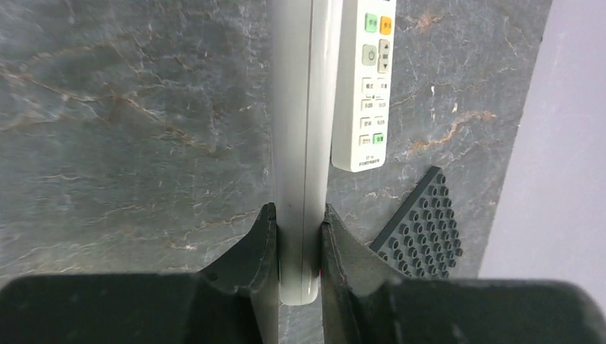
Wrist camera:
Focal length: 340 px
In camera coordinates, the surface at (x=57, y=160) has a depth of 5.2 inches.
From the viewpoint of this photo, the surface at (x=33, y=333) is 1.2 inches away.
The surface at (x=180, y=145) sits 6.4 inches from the camera.
Measured from the camera, the surface at (x=357, y=134) is 8.4 inches away.
The actual distance between the surface at (x=33, y=333) and the surface at (x=177, y=143) is close to 5.4 inches.
The z-distance from the camera to the surface at (x=176, y=170) is 6.4 inches.
The nearer to the camera, of the surface at (x=177, y=143) and the surface at (x=563, y=254), is the surface at (x=177, y=143).
As the crow flies, the surface at (x=357, y=134) to the surface at (x=176, y=170) is 4.3 inches.
